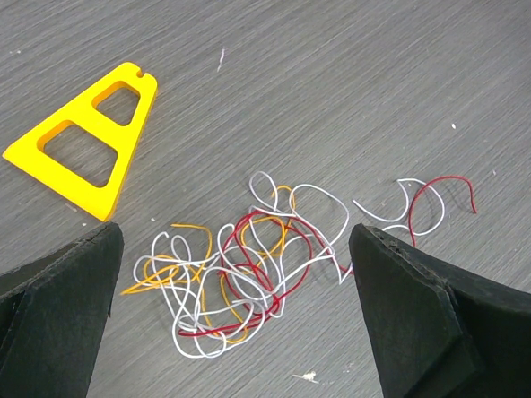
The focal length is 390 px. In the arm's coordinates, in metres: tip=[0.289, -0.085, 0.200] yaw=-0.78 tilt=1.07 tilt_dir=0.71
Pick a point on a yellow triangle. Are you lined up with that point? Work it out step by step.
Yellow triangle: at (94, 198)
Going straight down, the gripper lands at: (216, 246)
Offset right in the image ≈ -0.097 m
Offset up in the image ≈ 0.038 m
Image right, in the arm's axes = (cos(yaw), sin(yaw)) = (cos(-0.78), sin(-0.78)) = (0.711, -0.703)
Image up, in the arm's axes = (-sin(yaw), cos(yaw)) = (0.703, 0.711)
Move = offset right * image right + offset up * image up = -0.097 * (0.711, -0.703) + 0.038 * (0.703, 0.711) = (-0.042, 0.095) m
Target = tip + move = (0.289, -0.085) + (-0.042, 0.095) = (0.247, 0.010) m
Distance to move = sqrt((-0.042)^2 + 0.095^2) = 0.104 m
Lined up (within 0.02 m)? 0.104 >= 0.02, so no
